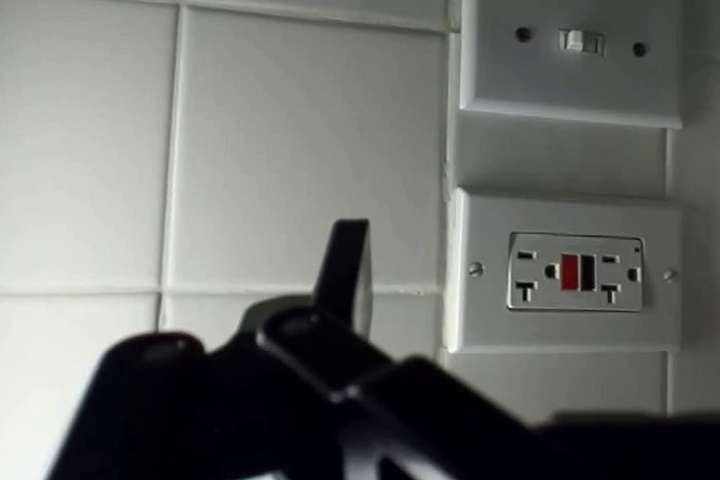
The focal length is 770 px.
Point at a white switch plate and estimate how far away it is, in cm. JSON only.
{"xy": [495, 69], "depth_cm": 33.6}
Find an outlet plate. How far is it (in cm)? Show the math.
Location: (563, 331)
Edge pixels: (562, 351), (567, 200)
Span in pixels = √((567 - 562)² + (351 - 200)²) = 151 px
Real span ≈ 6.6 cm
Depth = focal length · real span / span in pixels = 770 · 6.6 / 151 = 33.7 cm
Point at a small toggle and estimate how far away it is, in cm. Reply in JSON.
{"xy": [582, 41], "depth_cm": 35.2}
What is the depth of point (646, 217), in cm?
35.7
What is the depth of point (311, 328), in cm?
11.5
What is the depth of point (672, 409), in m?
0.36
